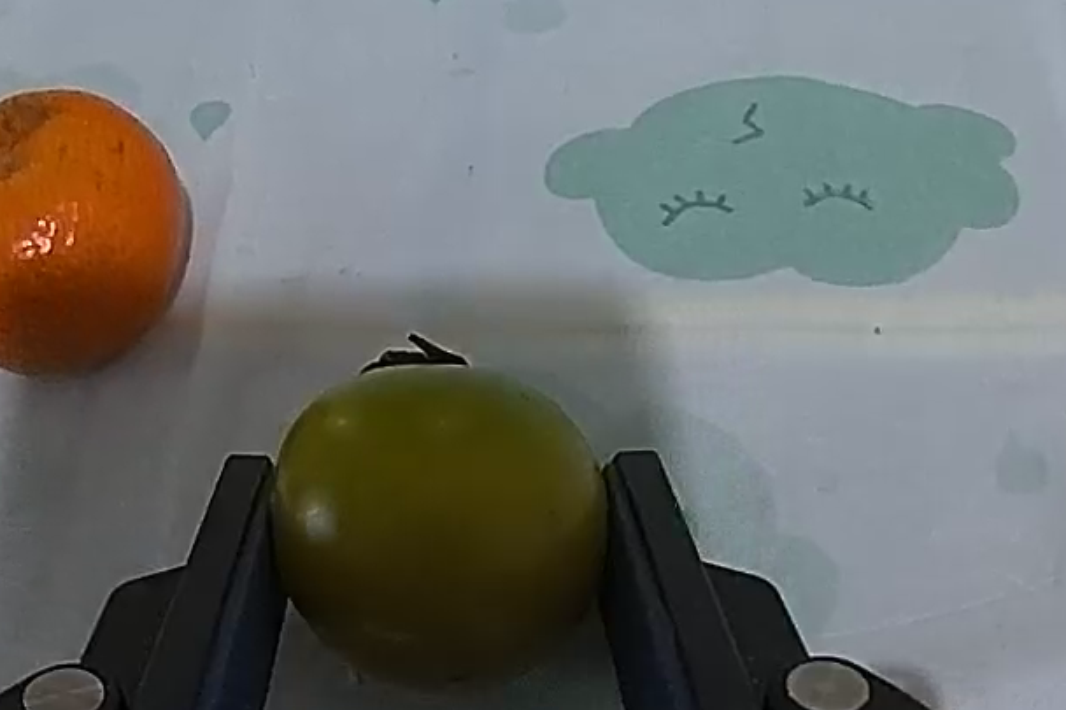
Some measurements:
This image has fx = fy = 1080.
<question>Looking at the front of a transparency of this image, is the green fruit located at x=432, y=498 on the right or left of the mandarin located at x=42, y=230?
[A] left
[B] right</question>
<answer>B</answer>
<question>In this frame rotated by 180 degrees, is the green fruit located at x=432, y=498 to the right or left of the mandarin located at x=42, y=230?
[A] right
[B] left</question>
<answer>B</answer>
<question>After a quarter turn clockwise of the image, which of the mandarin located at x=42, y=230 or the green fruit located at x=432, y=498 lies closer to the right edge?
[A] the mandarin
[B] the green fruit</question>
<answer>A</answer>
